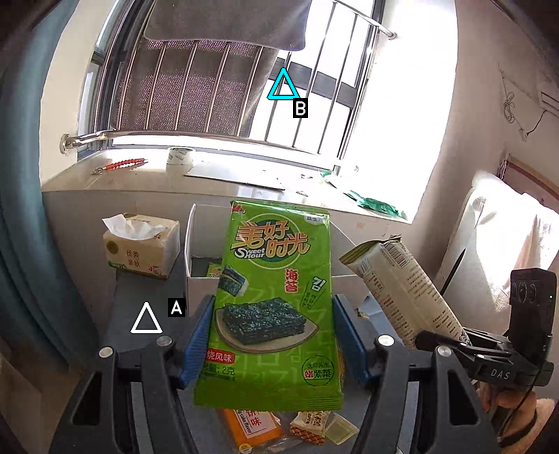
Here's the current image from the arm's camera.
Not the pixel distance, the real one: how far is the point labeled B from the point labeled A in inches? Approx. 36.5 inches.
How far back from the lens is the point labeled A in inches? Approx. 10.8 inches.
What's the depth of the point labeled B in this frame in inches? Approx. 28.4 inches.
